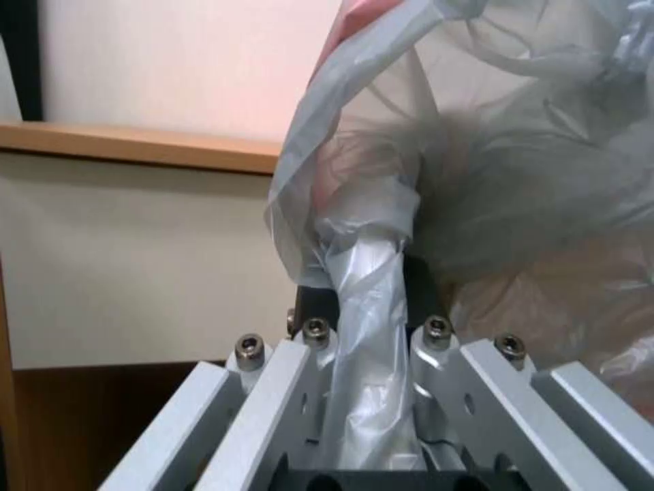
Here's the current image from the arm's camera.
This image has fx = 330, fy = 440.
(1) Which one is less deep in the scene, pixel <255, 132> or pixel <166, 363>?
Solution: pixel <166, 363>
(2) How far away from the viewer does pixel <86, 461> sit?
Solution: about 43.5 cm
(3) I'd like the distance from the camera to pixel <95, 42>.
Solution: about 52.5 cm
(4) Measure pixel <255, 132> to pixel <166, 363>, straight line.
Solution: about 37.8 cm
